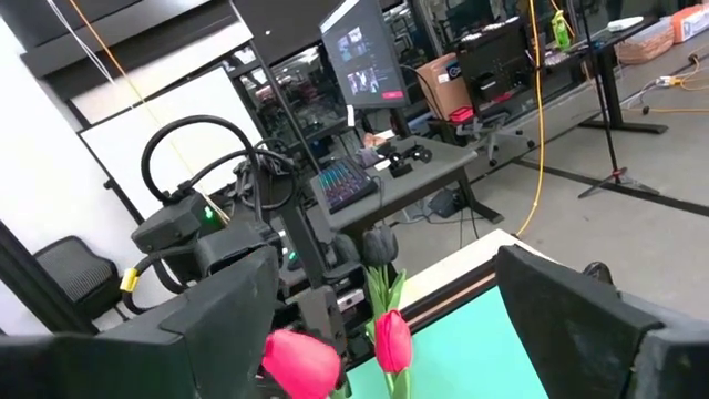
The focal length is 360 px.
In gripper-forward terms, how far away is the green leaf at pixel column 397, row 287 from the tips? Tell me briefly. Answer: Around 26.9 cm to go.
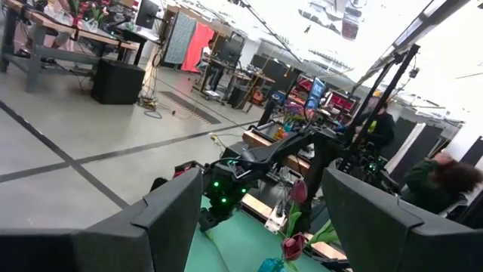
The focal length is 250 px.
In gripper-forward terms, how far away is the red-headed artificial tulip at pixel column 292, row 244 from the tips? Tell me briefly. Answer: Around 21.8 cm to go.
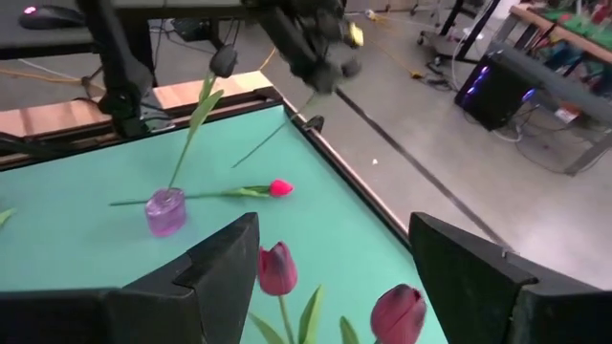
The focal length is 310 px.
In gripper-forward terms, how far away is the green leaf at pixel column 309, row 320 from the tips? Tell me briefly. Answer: Around 11.8 cm to go.
